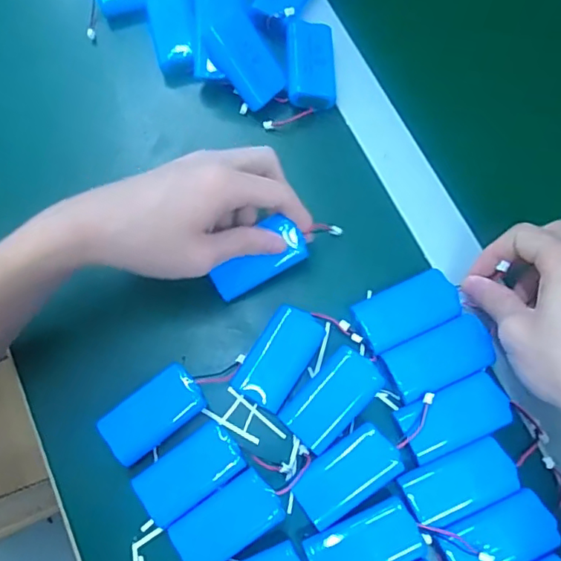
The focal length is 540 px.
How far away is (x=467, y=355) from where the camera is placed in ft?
1.175

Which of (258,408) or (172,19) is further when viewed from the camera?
(172,19)

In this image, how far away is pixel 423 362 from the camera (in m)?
0.359

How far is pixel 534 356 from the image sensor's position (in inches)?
11.68

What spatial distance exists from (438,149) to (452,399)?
266mm

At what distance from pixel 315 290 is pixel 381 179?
10.1 centimetres

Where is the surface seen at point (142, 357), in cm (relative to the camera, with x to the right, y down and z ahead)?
(-10.2, 5.7, 39.0)

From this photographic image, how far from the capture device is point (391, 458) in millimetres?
344

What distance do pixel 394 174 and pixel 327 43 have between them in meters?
0.115

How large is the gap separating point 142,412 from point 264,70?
265 millimetres

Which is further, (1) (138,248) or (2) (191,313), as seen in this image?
(2) (191,313)

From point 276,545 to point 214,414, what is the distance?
0.091m

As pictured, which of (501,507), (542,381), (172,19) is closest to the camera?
(542,381)

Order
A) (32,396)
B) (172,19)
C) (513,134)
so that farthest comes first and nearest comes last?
(513,134), (172,19), (32,396)

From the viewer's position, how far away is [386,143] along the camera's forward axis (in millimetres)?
424

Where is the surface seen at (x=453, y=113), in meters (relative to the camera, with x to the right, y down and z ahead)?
(0.159, -0.154, 0.513)

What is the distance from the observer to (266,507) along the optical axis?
33.2 cm

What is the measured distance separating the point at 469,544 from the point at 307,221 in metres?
0.225

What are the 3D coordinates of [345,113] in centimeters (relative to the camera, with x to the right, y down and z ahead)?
(5.0, -13.0, 42.8)

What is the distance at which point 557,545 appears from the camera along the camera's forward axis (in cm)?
32.5

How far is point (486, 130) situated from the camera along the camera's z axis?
0.506 metres

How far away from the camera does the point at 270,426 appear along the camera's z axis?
14.23 inches

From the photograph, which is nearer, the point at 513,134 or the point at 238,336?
the point at 238,336
